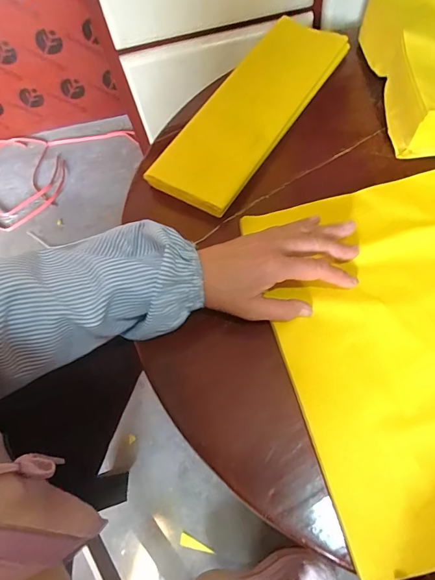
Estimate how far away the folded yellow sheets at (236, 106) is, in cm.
50.4
